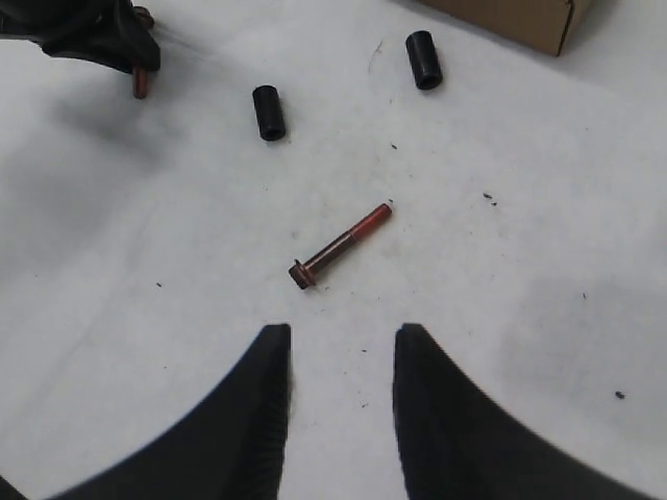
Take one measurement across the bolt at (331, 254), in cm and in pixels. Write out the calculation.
Physical size ≈ 7.0 cm
Opposite edges: (294, 279), (387, 219)
Size in pixels = sqrt((387 - 294)^2 + (279 - 219)^2) = 111 px
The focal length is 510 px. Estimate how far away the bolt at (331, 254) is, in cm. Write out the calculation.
Depth = focal length * physical size / size in pixels = 510 * 7.0 / 111 = 32.2 cm
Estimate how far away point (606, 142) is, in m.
0.32
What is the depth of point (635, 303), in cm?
28.6
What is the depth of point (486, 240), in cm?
31.1
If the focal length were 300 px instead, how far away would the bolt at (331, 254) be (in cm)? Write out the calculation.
Depth = focal length * physical size / size in pixels = 300 * 7.0 / 111 = 18.9 cm
